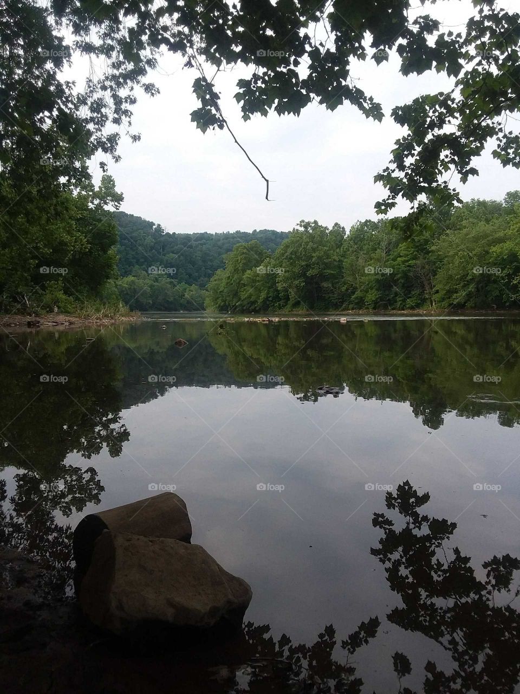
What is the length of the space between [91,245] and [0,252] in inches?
526

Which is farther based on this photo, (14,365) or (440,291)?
(440,291)

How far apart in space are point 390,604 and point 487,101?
6.96 meters

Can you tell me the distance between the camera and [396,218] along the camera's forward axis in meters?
7.68

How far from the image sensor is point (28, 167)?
768 centimetres

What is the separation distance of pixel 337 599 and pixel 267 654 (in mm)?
612

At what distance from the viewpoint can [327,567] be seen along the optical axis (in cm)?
319

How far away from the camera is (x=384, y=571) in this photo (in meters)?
3.16

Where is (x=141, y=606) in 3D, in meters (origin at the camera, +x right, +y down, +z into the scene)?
(-0.64, 1.41, 2.48)

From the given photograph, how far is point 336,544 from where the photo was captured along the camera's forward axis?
3.48 m

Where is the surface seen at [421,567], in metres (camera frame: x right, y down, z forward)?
(1.13, 1.55, 3.20)

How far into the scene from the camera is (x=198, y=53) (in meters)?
5.82

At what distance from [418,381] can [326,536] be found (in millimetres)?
6904

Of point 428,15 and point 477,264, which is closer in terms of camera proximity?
point 428,15

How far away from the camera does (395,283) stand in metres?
68.6

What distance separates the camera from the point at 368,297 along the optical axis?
69.6 m

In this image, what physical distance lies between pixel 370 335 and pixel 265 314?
2000 inches

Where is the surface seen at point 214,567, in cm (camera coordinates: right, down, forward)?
(-28, 136, 282)

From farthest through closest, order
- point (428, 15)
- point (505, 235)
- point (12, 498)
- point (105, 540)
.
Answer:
1. point (505, 235)
2. point (428, 15)
3. point (12, 498)
4. point (105, 540)

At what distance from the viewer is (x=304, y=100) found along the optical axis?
582 cm

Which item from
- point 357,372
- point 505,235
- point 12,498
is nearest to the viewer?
point 12,498

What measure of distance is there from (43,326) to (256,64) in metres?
28.0

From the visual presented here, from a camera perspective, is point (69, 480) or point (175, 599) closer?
point (175, 599)
